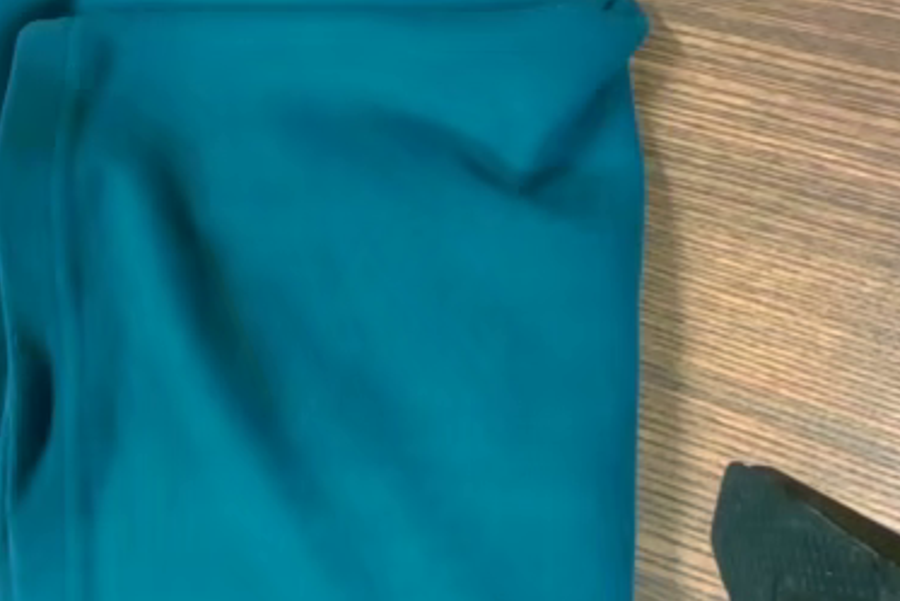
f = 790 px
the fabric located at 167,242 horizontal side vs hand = left
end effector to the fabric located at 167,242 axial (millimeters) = 143
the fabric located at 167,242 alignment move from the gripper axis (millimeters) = left: 59; down: 37
